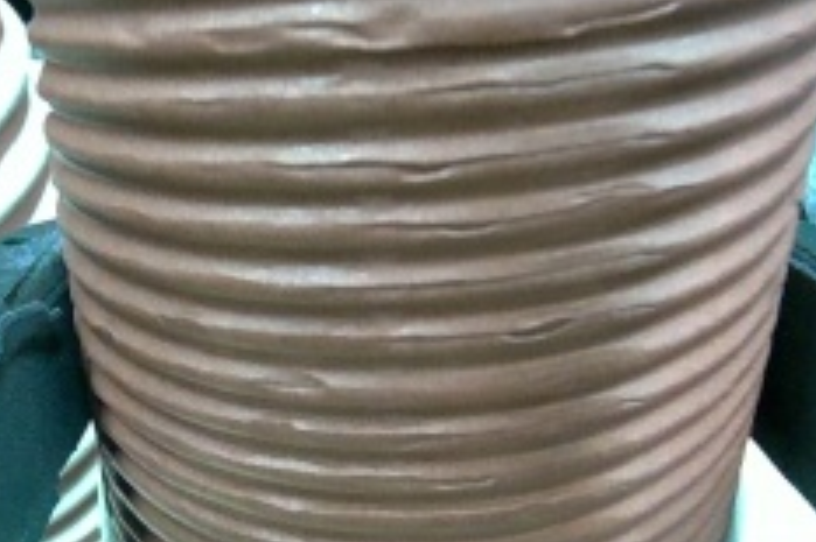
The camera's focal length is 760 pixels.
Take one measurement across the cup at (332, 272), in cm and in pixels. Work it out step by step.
Actual span ≈ 6.6 cm
Edge pixels: (71, 272), (782, 272)
Span in the image = 782 - 71 = 711 px
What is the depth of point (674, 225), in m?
0.058
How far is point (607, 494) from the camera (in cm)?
6.7
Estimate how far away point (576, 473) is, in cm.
6.5
